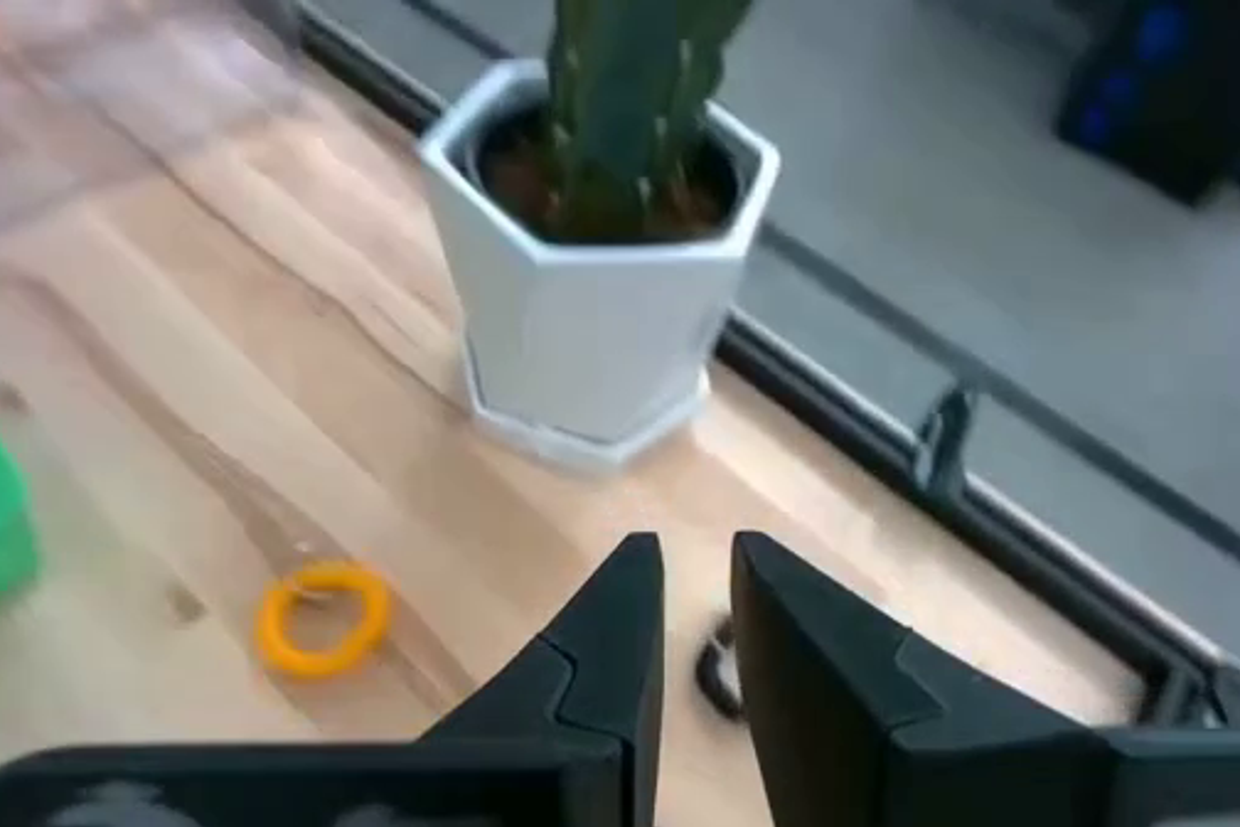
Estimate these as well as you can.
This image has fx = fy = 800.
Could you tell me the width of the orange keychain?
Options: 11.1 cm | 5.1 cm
5.1 cm
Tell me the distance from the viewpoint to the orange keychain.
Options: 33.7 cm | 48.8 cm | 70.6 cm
33.7 cm
